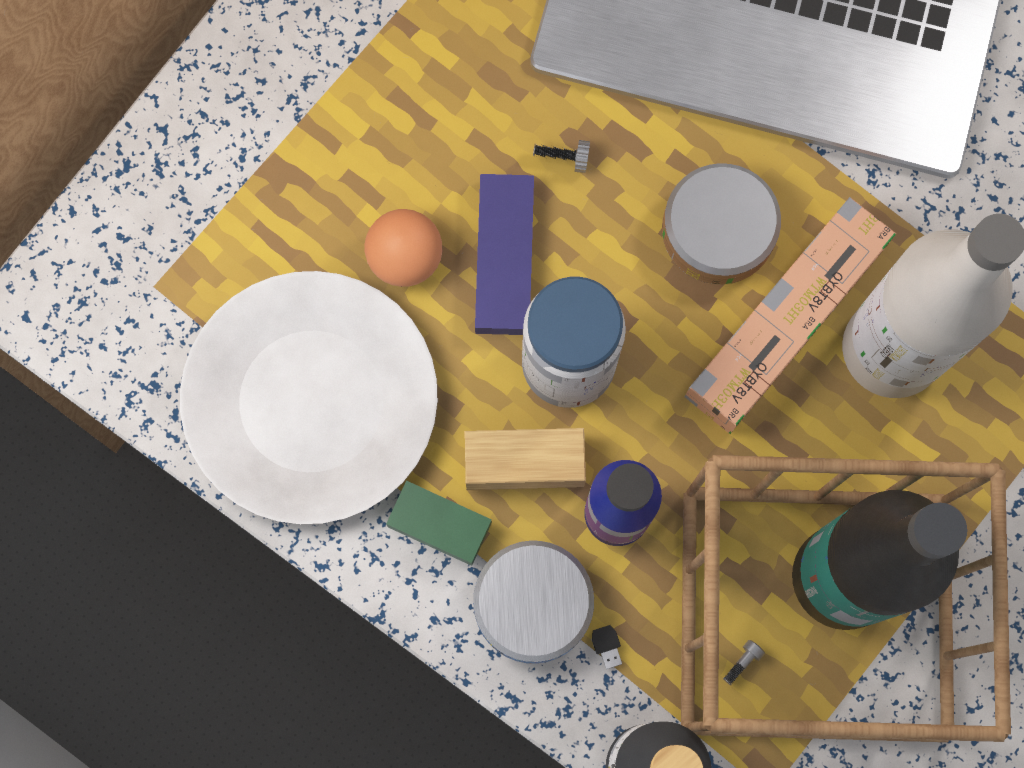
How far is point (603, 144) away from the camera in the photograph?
55.28 inches

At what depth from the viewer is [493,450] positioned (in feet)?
4.344

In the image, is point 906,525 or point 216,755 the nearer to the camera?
point 906,525

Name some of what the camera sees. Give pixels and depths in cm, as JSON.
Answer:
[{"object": "box", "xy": [789, 315], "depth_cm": 134.0}, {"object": "can", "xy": [721, 223], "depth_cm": 135.6}]

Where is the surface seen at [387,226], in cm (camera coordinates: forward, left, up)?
(133.6, 8.9, 11.3)

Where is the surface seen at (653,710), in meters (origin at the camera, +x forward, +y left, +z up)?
(1.325, -0.101, -0.232)

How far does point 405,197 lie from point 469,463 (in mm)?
215

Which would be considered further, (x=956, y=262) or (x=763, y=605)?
(x=763, y=605)

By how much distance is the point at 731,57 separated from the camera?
1405 mm

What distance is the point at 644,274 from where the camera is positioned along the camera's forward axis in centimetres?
138.5

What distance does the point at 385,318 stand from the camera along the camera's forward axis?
1.360m

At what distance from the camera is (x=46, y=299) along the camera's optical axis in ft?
4.529

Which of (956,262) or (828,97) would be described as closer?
(956,262)

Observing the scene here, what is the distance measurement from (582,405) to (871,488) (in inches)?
8.61

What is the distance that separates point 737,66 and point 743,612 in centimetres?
40.9

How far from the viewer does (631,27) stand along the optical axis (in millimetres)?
1409

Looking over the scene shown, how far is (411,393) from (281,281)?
0.126 meters

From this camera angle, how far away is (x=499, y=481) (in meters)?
1.320
